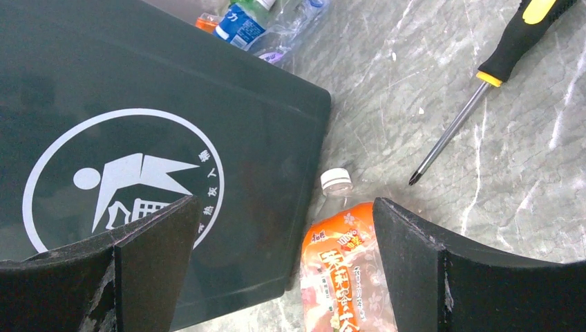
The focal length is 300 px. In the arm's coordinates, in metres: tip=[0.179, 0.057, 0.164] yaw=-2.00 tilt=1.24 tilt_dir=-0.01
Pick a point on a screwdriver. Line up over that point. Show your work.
Screwdriver: pixel (520, 25)
Going straight down, the gripper lands at: (437, 208)
Offset right in the image ~ 0.076 m
Offset up in the image ~ 0.118 m
Image right, in the arm's axes = (cos(yaw), sin(yaw)) = (cos(-2.00), sin(-2.00)) = (-0.416, -0.909)
Image up, in the arm's axes = (-sin(yaw), cos(yaw)) = (0.909, -0.416)
Move = offset right * image right + offset up * image up = 0.076 * (-0.416, -0.909) + 0.118 * (0.909, -0.416) = (0.076, -0.118) m
New position = tip + move = (0.179, 0.057) + (0.076, -0.118) = (0.255, -0.061) m
Length of the move = sqrt(0.076**2 + (-0.118)**2) = 0.140 m
Lined up before the move (within 0.02 m)? 0.140 >= 0.02, so no
